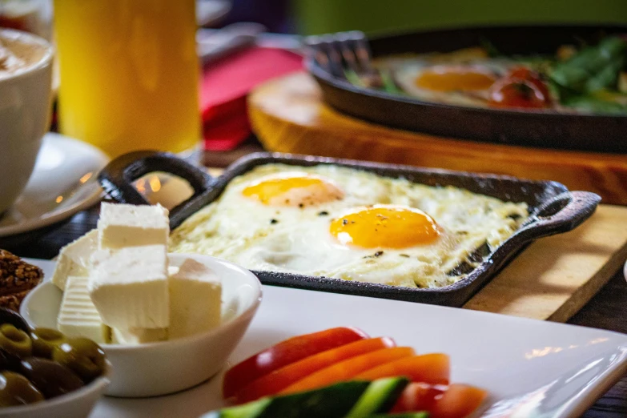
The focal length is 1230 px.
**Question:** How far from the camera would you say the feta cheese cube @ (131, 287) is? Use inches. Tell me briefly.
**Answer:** The feta cheese cube @ (131, 287) has a depth from the camera of 16.5 in.

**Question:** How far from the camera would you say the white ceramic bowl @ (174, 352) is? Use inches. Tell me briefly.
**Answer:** The white ceramic bowl @ (174, 352) has a depth from the camera of 16.9 in.

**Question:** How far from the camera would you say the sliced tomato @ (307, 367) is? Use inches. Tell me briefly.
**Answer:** The sliced tomato @ (307, 367) has a depth from the camera of 16.9 in.

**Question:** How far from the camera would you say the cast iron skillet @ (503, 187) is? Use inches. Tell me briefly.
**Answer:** The cast iron skillet @ (503, 187) has a depth from the camera of 24.0 in.

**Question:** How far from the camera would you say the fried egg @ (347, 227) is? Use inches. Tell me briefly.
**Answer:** The fried egg @ (347, 227) has a depth from the camera of 22.1 in.

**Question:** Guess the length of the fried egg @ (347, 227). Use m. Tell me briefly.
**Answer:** The span of the fried egg @ (347, 227) along its longest direction is 0.153 m.

